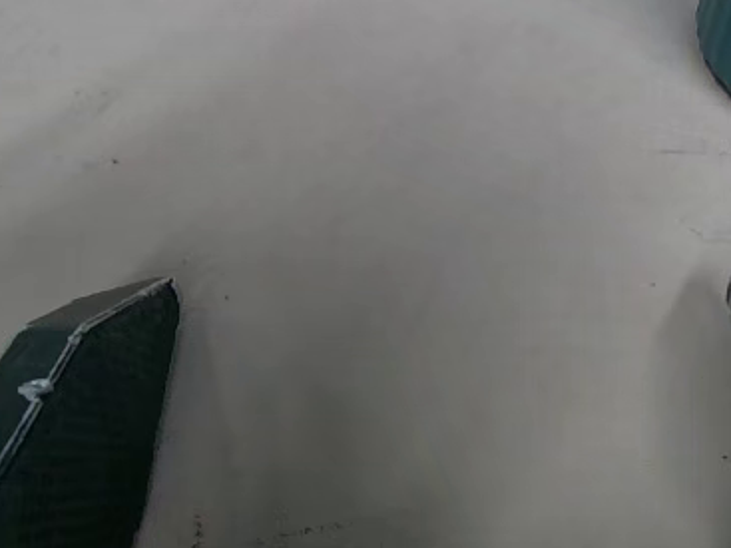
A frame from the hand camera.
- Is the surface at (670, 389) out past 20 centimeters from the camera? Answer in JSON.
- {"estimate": false}
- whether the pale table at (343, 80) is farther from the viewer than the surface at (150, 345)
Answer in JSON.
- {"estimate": true}
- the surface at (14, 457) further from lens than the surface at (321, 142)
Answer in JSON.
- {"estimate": false}
